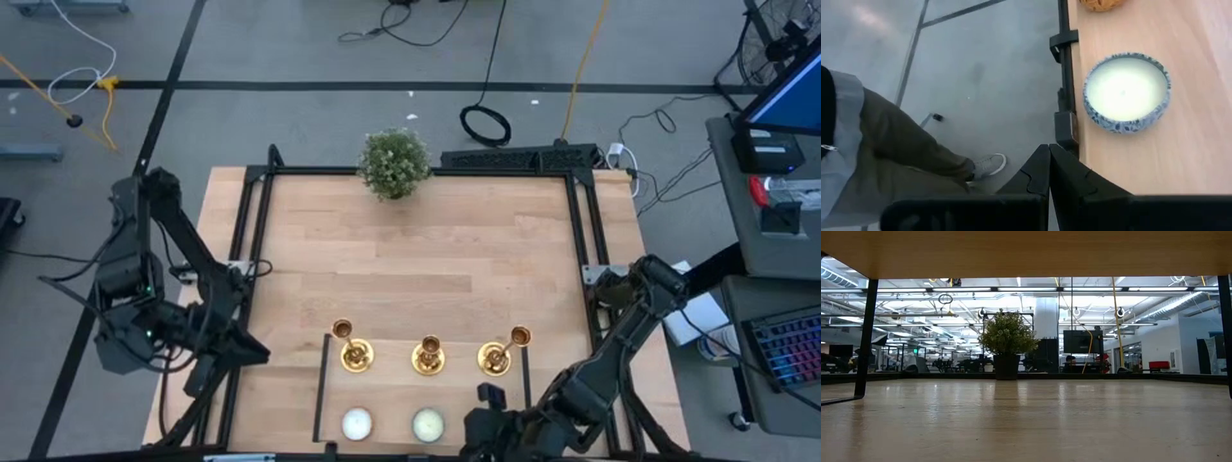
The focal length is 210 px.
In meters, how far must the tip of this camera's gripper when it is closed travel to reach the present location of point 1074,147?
0.199

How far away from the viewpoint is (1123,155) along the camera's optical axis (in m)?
0.167

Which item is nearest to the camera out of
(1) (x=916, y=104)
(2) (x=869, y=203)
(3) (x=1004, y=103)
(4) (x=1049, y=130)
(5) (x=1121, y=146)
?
(5) (x=1121, y=146)

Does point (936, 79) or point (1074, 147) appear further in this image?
point (936, 79)

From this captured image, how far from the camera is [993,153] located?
122.9 centimetres

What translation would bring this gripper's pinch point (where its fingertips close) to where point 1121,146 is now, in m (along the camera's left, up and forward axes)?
(-0.066, -0.006, 0.060)

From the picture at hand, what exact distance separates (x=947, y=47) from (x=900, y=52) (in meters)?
0.574

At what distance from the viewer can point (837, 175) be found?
50.1cm

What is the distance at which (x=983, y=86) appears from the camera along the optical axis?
142.7 centimetres

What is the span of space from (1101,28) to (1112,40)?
21 millimetres

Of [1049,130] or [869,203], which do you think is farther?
[1049,130]

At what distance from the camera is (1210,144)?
0.147 metres

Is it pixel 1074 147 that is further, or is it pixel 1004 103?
pixel 1004 103

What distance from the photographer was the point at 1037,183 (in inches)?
2.55

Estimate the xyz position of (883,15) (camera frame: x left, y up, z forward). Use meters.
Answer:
(1.620, 1.140, 2.317)

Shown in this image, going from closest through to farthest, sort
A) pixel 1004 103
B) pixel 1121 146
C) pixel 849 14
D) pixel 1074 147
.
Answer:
pixel 1121 146 → pixel 1074 147 → pixel 1004 103 → pixel 849 14

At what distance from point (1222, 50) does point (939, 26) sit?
82.34 inches

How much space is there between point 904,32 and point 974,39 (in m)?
0.928

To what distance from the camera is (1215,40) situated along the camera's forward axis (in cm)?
16.8

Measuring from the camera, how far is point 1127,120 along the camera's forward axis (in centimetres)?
14.3

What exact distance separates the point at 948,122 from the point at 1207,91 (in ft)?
4.722

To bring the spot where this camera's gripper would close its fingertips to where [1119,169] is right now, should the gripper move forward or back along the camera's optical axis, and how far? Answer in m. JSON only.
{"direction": "forward", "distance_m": 0.055}

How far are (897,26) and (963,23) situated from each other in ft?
2.916

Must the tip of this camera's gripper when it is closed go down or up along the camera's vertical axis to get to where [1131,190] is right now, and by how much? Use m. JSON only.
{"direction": "down", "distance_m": 0.038}

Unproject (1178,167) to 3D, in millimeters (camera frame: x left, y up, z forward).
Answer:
(-110, -37, 150)

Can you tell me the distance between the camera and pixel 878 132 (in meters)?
0.605

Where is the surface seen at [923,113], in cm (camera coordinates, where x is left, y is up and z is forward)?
(77.7, 2.7, 154.6)
